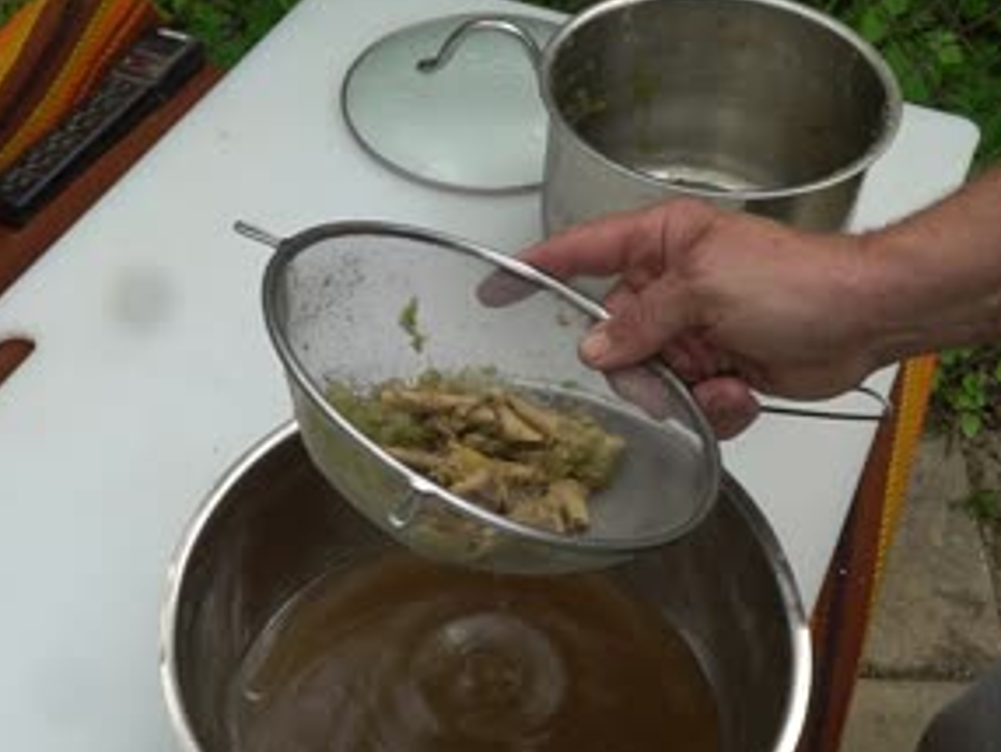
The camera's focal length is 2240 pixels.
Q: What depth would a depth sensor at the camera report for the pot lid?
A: Maybe 1.53 meters.
